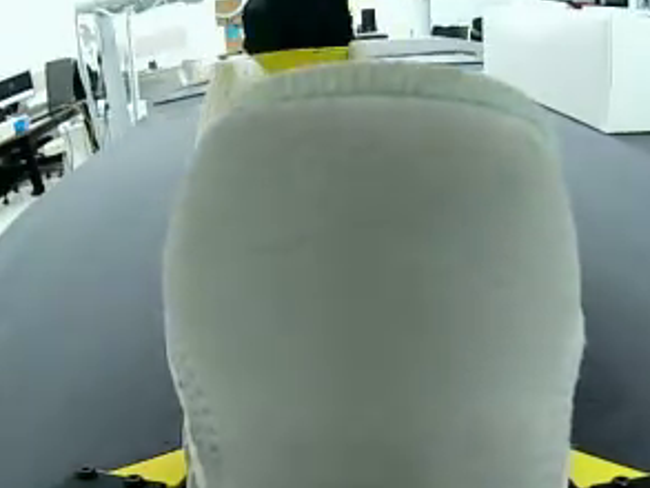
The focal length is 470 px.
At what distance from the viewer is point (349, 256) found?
0.192ft

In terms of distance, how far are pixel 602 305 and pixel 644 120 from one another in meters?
0.381

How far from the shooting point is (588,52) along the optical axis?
1.439 ft

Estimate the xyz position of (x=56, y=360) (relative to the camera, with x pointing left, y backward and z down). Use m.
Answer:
(0.145, -0.213, 0.058)

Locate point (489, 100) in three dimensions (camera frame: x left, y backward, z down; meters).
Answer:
(-0.022, -0.060, -0.020)

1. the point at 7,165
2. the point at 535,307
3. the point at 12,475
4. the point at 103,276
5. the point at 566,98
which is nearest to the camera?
the point at 535,307

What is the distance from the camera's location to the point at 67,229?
1.287 ft

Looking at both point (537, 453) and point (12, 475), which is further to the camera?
point (12, 475)

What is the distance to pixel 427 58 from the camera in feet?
4.291

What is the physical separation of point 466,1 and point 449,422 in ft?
14.429

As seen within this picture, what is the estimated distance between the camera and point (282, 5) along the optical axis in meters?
0.095

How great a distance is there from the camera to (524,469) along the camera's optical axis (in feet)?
0.192

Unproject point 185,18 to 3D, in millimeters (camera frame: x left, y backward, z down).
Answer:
(1429, -4106, -2233)

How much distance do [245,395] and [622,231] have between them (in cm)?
27.3

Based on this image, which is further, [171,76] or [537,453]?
[171,76]

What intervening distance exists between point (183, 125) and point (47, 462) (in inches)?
27.01

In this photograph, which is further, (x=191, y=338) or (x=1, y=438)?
(x=1, y=438)

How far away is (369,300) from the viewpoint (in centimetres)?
5.8

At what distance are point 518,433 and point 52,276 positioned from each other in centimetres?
34.2

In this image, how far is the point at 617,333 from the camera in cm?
17.2

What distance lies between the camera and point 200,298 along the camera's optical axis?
64 millimetres

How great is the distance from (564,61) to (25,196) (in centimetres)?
457.8

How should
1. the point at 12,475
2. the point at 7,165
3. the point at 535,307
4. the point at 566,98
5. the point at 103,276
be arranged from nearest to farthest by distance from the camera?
the point at 535,307, the point at 12,475, the point at 103,276, the point at 566,98, the point at 7,165
